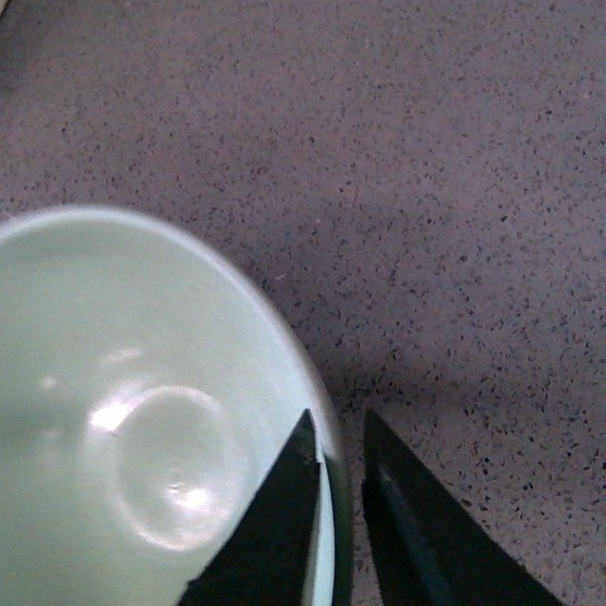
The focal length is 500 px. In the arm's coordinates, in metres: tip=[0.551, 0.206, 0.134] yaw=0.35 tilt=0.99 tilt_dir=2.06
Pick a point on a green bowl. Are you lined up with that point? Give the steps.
Green bowl: pixel (96, 392)
Where the gripper would land if lowered straight down: (325, 421)
Error right in the picture ~ -0.078 m
Error up in the picture ~ 0.021 m
Picture right, in the arm's axes = (cos(yaw), sin(yaw)) = (cos(0.35), sin(0.35)) = (0.939, 0.343)
Picture up, in the arm's axes = (-sin(yaw), cos(yaw)) = (-0.343, 0.939)
Move = error right * picture right + error up * picture up = -0.078 * (0.939, 0.343) + 0.021 * (-0.343, 0.939) = (-0.080, -0.007) m
Target = tip + move = (0.551, 0.206) + (-0.080, -0.007) = (0.471, 0.199) m
Distance to move = sqrt((-0.080)**2 + (-0.007)**2) = 0.080 m
Lined up (within 0.02 m)? 0.080 >= 0.02, so no
